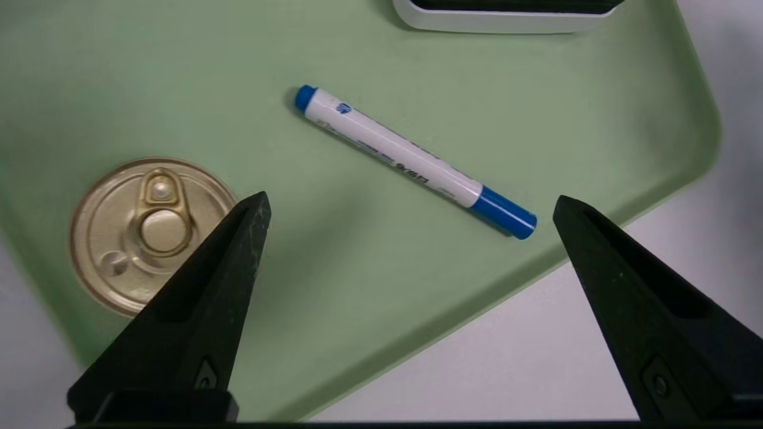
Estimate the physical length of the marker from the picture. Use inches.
approximately 5.7 inches
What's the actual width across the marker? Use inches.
approximately 0.6 inches
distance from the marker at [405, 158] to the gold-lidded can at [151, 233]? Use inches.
approximately 4.7 inches
